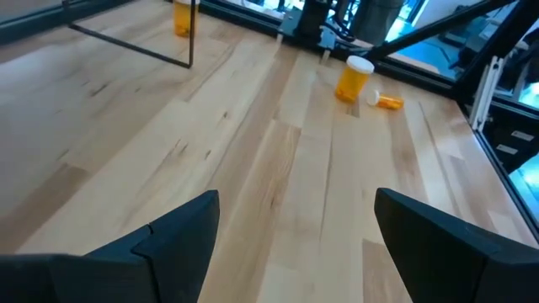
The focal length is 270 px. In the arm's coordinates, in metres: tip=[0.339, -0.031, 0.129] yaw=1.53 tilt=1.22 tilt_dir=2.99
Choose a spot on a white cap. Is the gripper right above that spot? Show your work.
White cap: at (360, 64)
Where the gripper would land: below the image
Offset right in the image ≈ 0.150 m
Offset up in the image ≈ 0.354 m
Image right, in the arm's axes = (cos(yaw), sin(yaw)) = (cos(1.53), sin(1.53)) = (0.041, 0.999)
Image up, in the arm's axes = (-sin(yaw), cos(yaw)) = (-0.999, 0.041)
Move = offset right * image right + offset up * image up = 0.150 * (0.041, 0.999) + 0.354 * (-0.999, 0.041) = (-0.347, 0.164) m
Goal = tip + move = (0.339, -0.031) + (-0.347, 0.164) = (-0.008, 0.133) m
Distance to move = sqrt((-0.347)^2 + 0.164^2) = 0.384 m
Lined up (within 0.02 m)? 0.384 >= 0.02, so no
